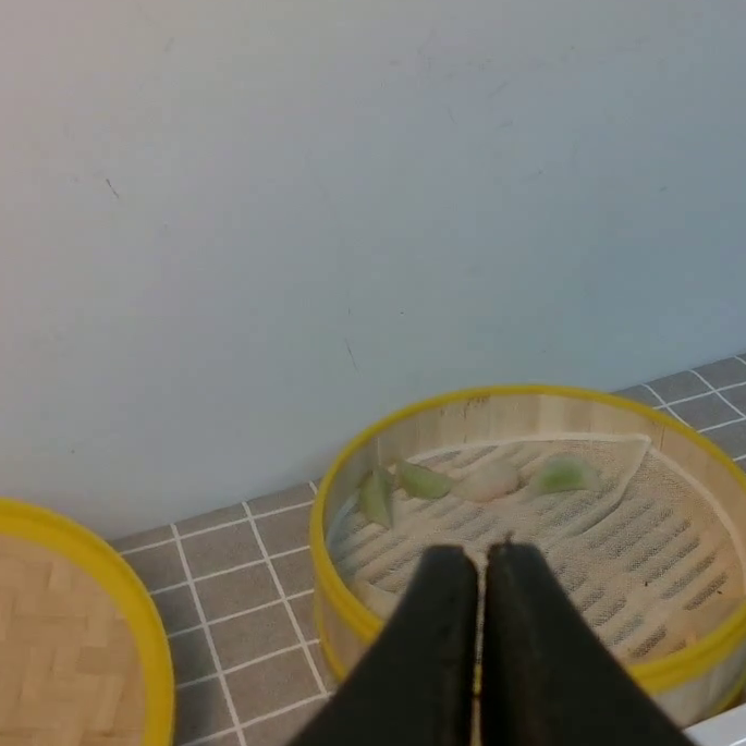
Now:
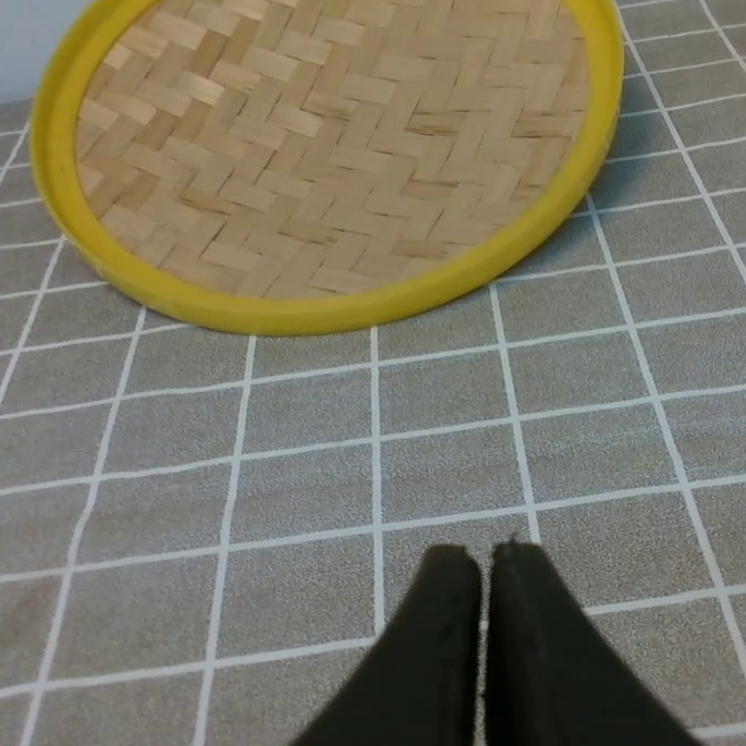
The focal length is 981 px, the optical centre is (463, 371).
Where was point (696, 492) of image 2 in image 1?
out of view
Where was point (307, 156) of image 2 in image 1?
out of view
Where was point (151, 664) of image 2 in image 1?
out of view
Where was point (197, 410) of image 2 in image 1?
out of view
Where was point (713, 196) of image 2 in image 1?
out of view
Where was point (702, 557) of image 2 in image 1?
out of view
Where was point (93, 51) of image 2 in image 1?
out of view
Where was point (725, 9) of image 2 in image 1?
[272, 530]
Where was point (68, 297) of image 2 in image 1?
out of view
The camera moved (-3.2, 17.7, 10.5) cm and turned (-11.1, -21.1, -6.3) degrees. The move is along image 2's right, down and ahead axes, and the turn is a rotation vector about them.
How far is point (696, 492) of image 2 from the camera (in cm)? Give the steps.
Same point in image 1: out of view, so can't triangulate
Estimated depth ≈ 29.6 cm
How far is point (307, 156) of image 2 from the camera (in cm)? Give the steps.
Same point in image 1: out of view, so can't triangulate
Estimated depth ≈ 44.6 cm
